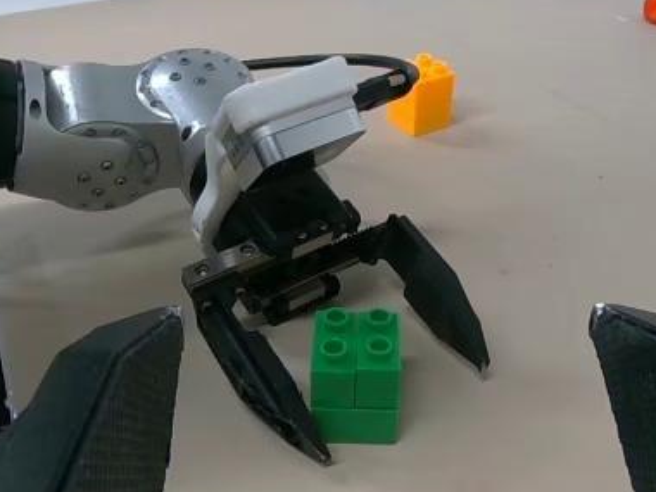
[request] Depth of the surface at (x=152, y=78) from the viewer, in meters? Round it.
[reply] 0.30 meters
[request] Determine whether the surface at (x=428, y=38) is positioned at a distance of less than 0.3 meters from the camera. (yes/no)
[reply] no
